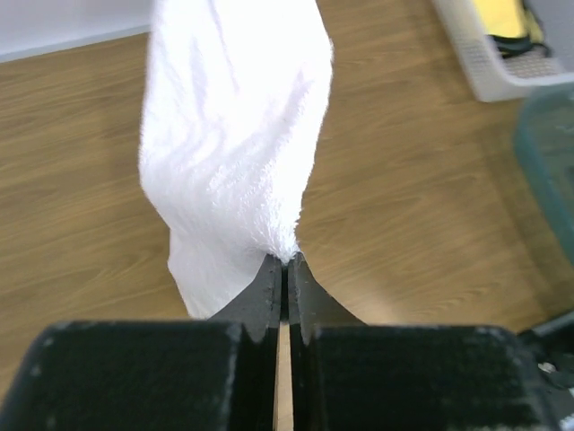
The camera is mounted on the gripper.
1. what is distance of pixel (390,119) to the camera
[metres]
0.621 m.
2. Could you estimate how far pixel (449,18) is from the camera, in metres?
0.665 m.
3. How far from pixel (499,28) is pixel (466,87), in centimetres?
12.4 cm.
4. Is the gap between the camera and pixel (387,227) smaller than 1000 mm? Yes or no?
Yes.
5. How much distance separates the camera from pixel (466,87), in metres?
0.657 m.
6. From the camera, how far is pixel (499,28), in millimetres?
650 mm.
